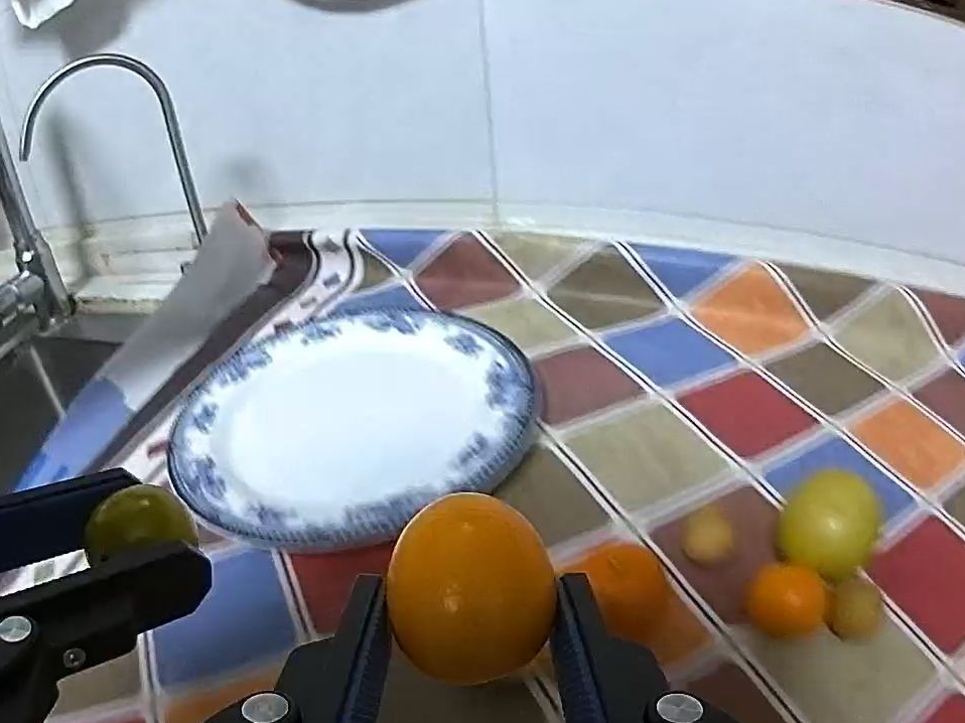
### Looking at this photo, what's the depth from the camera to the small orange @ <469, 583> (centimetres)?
10.5 cm

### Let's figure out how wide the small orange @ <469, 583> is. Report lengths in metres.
0.031 m

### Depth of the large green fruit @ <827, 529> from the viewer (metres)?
0.225 m

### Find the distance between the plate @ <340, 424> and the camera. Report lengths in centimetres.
36.0 cm

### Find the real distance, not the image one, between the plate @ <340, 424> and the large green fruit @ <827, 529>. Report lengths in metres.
0.265 m

